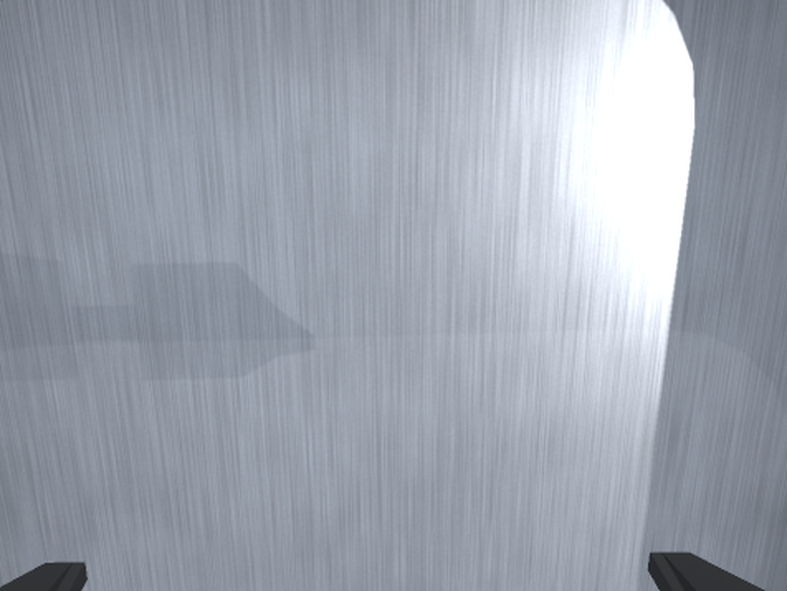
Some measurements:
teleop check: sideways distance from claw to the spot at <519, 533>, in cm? Around 4.8 cm right.
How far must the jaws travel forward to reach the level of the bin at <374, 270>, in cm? Looks like 7.9 cm.
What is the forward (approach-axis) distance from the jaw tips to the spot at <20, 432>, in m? About 0.076 m.
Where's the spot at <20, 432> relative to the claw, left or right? Left, no doubt.
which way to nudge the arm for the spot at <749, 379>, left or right Pretty sure it's right.
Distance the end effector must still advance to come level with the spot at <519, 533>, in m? Roughly 0.081 m ahead of the tips.
